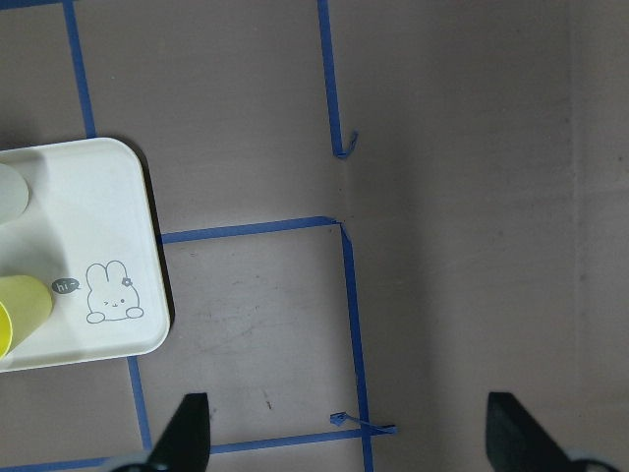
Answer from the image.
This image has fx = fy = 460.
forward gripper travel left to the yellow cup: 26 cm
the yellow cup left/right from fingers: 29 cm left
